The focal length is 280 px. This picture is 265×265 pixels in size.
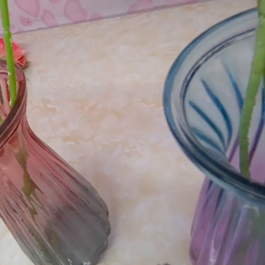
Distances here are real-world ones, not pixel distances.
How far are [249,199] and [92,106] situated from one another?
0.375m

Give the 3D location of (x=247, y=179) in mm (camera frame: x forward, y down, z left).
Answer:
(107, 14, -36)

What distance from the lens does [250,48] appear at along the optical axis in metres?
0.155

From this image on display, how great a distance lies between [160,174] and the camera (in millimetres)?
365

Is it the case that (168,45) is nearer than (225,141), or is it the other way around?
(225,141)

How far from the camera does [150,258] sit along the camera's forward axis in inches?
12.28

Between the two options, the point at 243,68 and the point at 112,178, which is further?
the point at 112,178

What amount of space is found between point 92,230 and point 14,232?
7.9cm

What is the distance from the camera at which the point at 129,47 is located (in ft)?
1.725

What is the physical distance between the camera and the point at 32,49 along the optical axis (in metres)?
0.611

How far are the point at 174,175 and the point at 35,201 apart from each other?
18.7 cm

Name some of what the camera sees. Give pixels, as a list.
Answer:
- pink glass vase (49, 213)

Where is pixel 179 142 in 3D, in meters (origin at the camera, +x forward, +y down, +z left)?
(0.119, 0.004, -0.017)

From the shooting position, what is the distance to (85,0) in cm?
61.8

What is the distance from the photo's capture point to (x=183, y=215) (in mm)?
331

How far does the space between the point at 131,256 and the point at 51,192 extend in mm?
128

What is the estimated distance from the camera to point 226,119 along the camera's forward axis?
0.546 feet

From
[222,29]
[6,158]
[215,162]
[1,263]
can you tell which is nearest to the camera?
[215,162]
